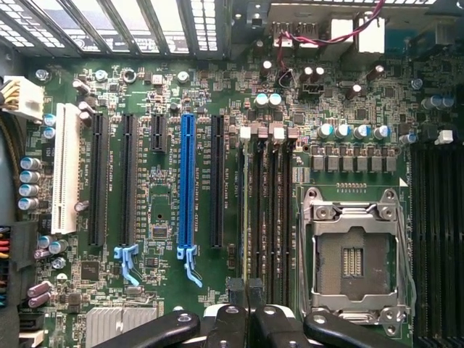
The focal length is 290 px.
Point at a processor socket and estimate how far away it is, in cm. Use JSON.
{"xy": [353, 253], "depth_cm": 20.0}
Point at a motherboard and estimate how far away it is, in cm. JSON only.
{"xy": [167, 94], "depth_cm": 20.5}
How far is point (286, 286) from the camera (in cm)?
19.8
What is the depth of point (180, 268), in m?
0.20
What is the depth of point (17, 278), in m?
0.18
